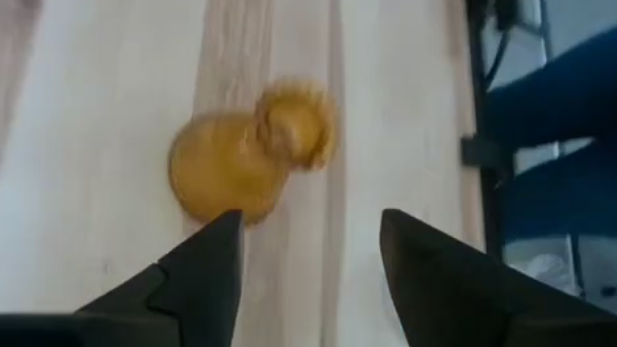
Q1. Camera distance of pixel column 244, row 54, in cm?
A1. I'd estimate 29.0 cm.

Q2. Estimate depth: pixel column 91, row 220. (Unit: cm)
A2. 22.0 cm from the camera.

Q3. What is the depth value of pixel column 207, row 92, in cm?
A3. It's roughly 27.0 cm from the lens.

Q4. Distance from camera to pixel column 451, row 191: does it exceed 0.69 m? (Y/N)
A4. N

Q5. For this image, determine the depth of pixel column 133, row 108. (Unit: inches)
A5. That's 9.6 in.

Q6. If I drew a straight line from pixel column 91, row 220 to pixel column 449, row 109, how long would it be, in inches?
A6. 12.1 in

